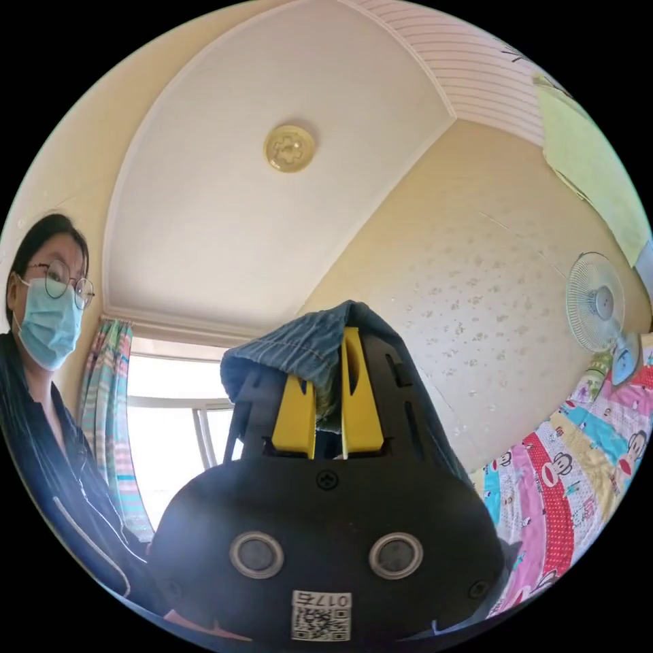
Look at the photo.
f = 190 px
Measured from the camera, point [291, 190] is 4 feet away.
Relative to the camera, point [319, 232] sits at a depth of 6 feet.
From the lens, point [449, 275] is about 4 feet away.
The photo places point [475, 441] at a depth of 3 feet.
